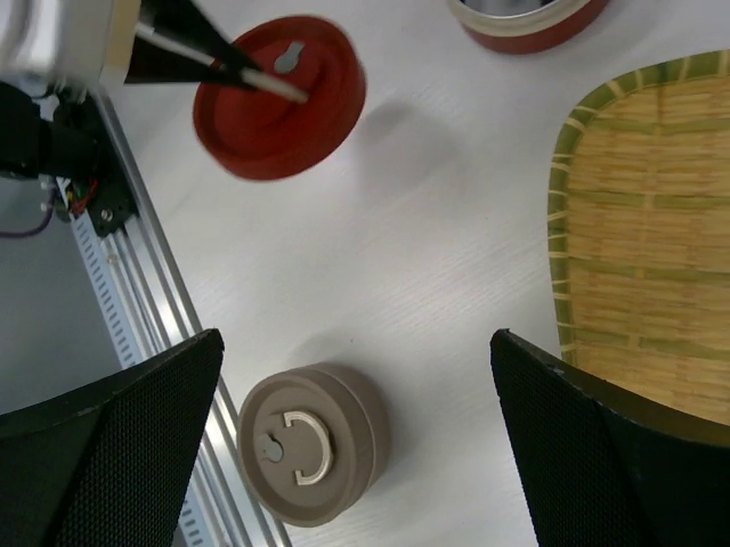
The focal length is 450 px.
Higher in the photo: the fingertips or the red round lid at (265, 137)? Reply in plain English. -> The red round lid at (265, 137) is higher in the photo.
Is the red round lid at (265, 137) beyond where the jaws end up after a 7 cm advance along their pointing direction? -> yes
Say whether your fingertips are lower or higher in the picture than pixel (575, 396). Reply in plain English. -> In the picture, the fingertips appear higher than pixel (575, 396).
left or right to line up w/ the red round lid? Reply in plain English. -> The answer is left.
